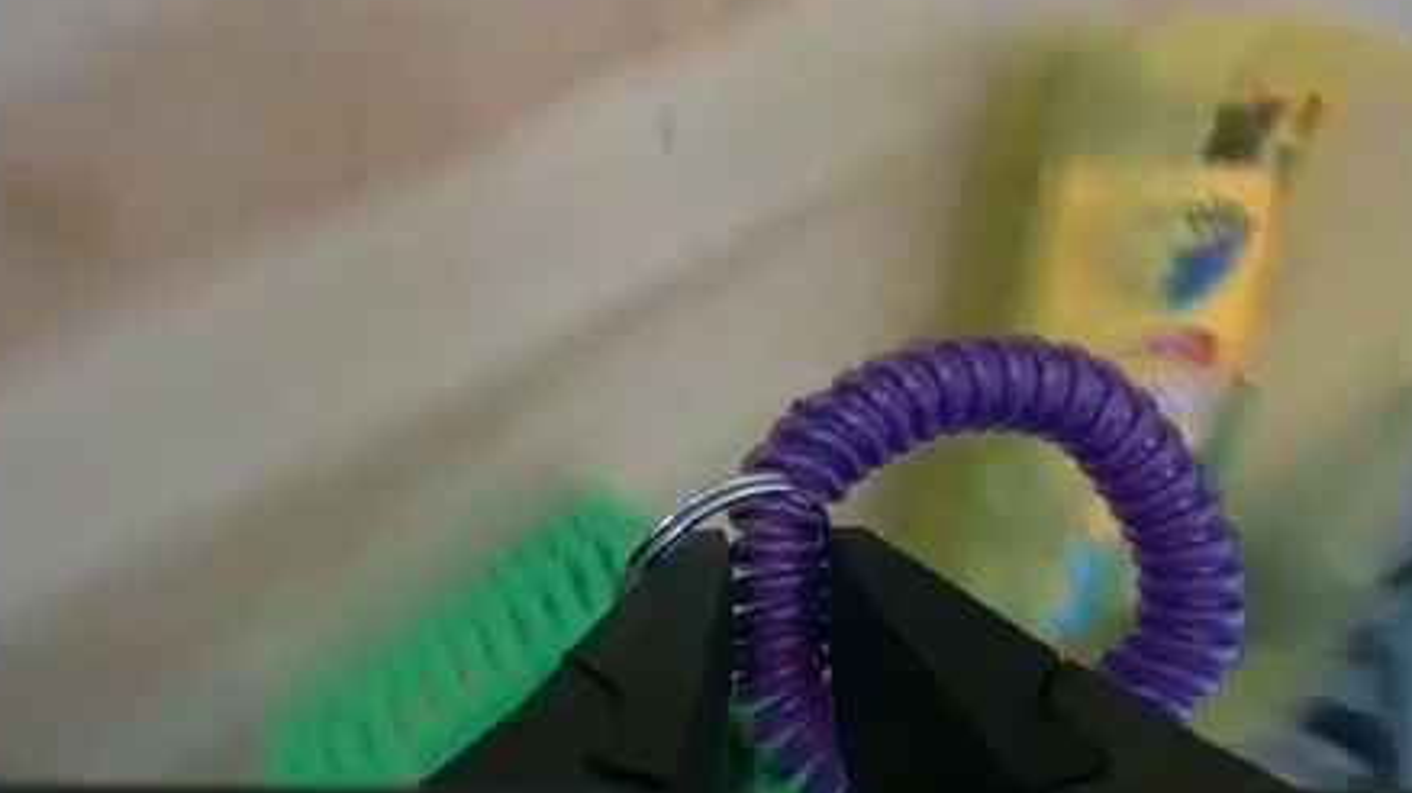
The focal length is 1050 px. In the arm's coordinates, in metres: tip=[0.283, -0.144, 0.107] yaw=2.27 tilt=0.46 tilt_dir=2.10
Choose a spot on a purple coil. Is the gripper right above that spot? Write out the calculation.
Purple coil: at (959, 385)
Spot straight below the gripper: (782, 565)
Error right in the picture ≈ 0.021 m
Error up in the picture ≈ 0.017 m
Picture right, in the arm's axes = (cos(yaw), sin(yaw)) = (cos(2.27), sin(2.27)) = (-0.644, 0.765)
Picture up, in the arm's axes = (-sin(yaw), cos(yaw)) = (-0.765, -0.644)
Move = error right × picture right + error up × picture up = 0.021 × (-0.644, 0.765) + 0.017 × (-0.765, -0.644) = (-0.027, 0.005) m
Target = tip + move = (0.283, -0.144) + (-0.027, 0.005) = (0.256, -0.139) m
Distance to move = √((-0.027)² + 0.005²) = 0.027 m
Lined up (within 0.02 m)? 0.027 ≥ 0.02, so no
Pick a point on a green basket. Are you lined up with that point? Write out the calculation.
Green basket: at (507, 617)
Spot straight below the gripper: (782, 565)
Error right in the picture ≈ -0.006 m
Error up in the picture ≈ -0.068 m
Picture right, in the arm's axes = (cos(yaw), sin(yaw)) = (cos(2.27), sin(2.27)) = (-0.644, 0.765)
Picture up, in the arm's axes = (-sin(yaw), cos(yaw)) = (-0.765, -0.644)
Move = error right × picture right + error up × picture up = -0.006 × (-0.644, 0.765) + (-0.068) × (-0.765, -0.644) = (0.056, 0.039) m
Target = tip + move = (0.283, -0.144) + (0.056, 0.039) = (0.339, -0.105) m
Distance to move = √(0.056² + 0.039²) = 0.068 m
Lined up (within 0.02 m)? 0.068 ≥ 0.02, so no
